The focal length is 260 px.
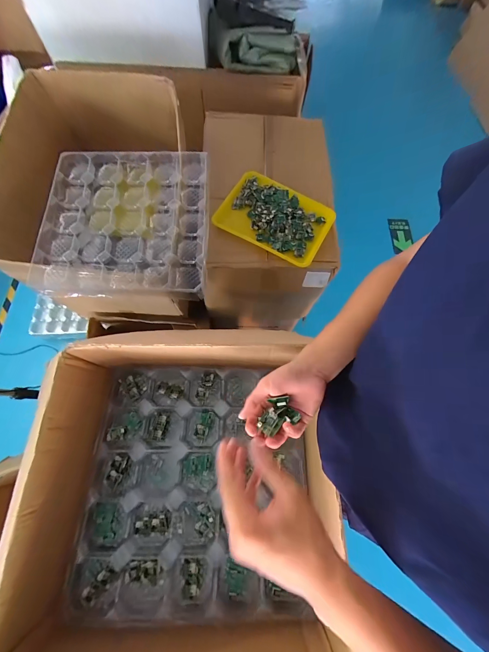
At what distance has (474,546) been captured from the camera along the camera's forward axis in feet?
0.659

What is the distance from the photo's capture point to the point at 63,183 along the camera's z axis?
0.673 metres

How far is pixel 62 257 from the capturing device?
0.619 m

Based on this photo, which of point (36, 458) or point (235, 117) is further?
point (235, 117)

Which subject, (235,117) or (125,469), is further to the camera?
(235,117)

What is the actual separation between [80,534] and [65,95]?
112.5 cm

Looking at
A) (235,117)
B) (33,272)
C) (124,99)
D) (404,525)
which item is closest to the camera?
(404,525)

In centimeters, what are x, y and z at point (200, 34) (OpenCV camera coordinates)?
(-13.9, -93.3, 80.9)

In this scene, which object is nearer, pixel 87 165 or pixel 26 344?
pixel 87 165

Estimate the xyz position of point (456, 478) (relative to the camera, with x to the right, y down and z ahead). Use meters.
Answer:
(0.176, 0.127, 0.217)

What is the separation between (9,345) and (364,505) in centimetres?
176.2

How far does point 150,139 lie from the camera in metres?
0.867

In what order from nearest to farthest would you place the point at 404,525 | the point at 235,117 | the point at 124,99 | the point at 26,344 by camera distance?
the point at 404,525, the point at 124,99, the point at 235,117, the point at 26,344

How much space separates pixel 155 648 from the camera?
39.2 centimetres

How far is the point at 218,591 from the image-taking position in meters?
0.432

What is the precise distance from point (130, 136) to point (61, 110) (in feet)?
0.667

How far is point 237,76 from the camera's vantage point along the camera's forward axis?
3.091 ft

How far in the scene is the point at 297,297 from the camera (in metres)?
0.921

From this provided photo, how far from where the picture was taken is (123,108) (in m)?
0.782

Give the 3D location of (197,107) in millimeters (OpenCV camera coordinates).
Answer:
(-194, -914, 1069)

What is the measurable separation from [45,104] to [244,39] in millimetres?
683

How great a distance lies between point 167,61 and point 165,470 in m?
1.480

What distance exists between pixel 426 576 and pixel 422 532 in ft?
0.095
